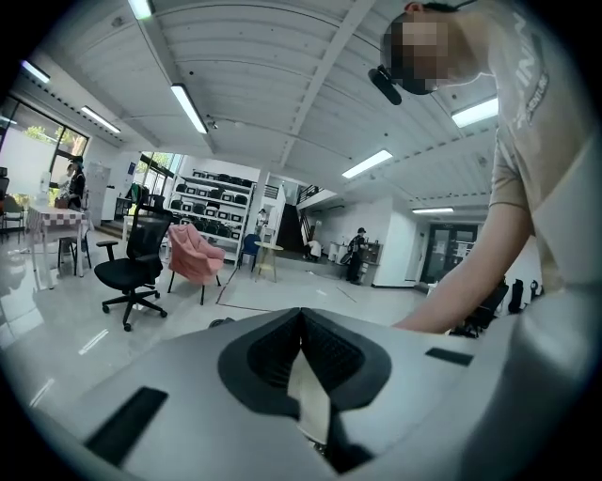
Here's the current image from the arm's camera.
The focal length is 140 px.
Of point column 229, row 178 and point column 399, row 159, the more distant from the viewpoint is point column 229, row 178.
Point column 212, row 198 has a depth from the camera of 9.7 ft.
From the camera's viewpoint, the closer of point column 295, row 147 and point column 180, row 229 is point column 180, row 229.
Point column 399, row 159 and point column 212, row 198 sit about 13.4 ft from each other.
Seen from the camera, point column 347, row 305 lies at a depth of 7.8 ft.
Measured from the camera, point column 322, row 214 is 21.9 ft away.
The straight-line distance between point column 347, row 305 and point column 180, row 229 is 9.6 ft.
Between point column 229, row 178 and point column 322, row 214, the distance is 14.9 ft.
